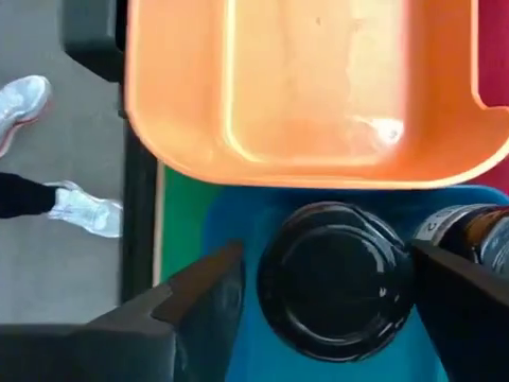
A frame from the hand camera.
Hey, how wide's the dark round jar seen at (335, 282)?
4.2 cm.

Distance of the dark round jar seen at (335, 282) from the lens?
9.3 cm.

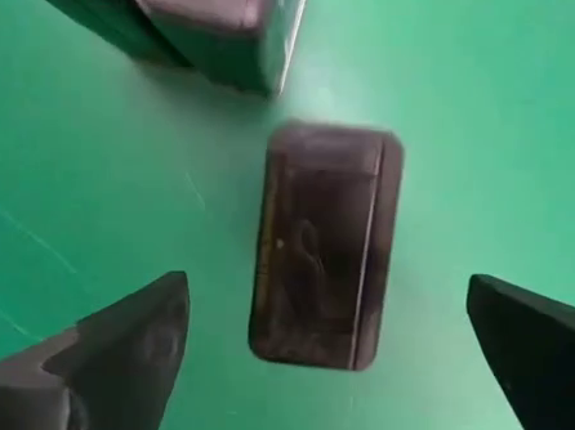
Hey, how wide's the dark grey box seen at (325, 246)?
3.1 cm.

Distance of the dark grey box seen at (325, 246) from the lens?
9.6 cm.

